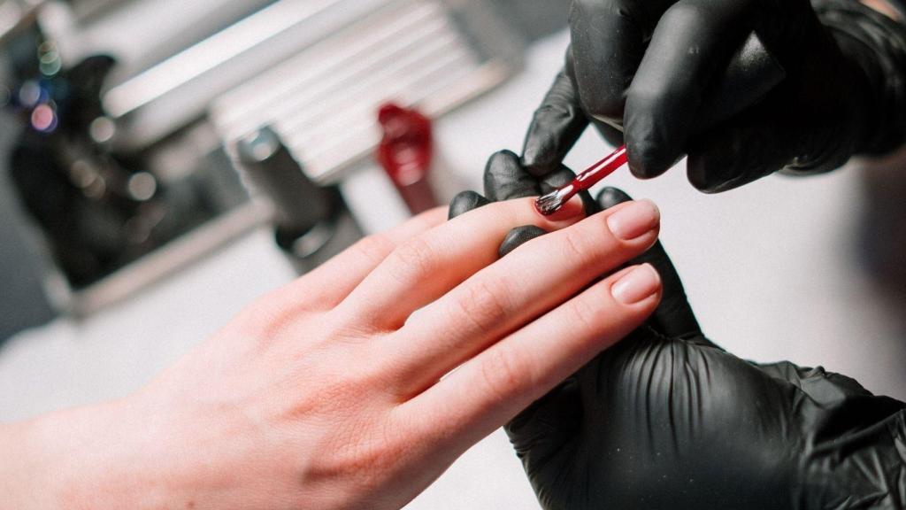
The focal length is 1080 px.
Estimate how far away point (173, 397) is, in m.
0.293
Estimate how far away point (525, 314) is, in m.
0.275
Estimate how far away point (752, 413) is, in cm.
26.8
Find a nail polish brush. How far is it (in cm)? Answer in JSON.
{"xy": [719, 108], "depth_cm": 28.3}
